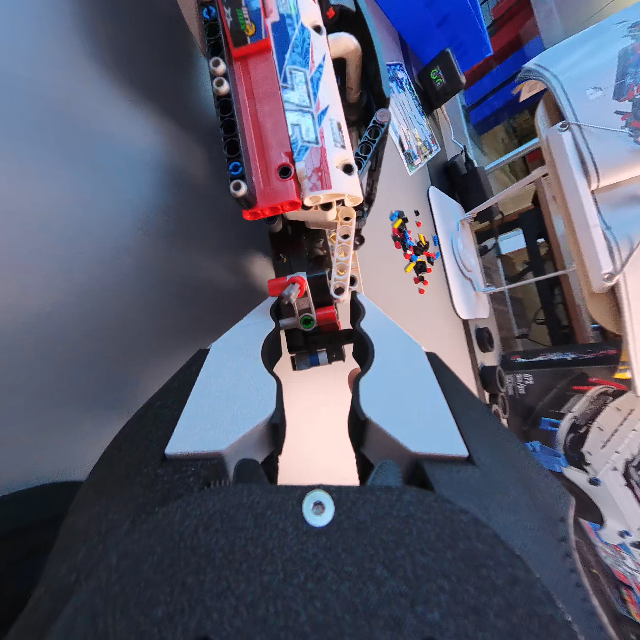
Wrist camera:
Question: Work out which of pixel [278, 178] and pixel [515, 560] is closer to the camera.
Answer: Pretty sure it's pixel [515, 560].

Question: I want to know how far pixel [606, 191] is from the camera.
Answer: Maybe 0.315 m.

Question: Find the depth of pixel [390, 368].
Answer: Around 0.086 m.

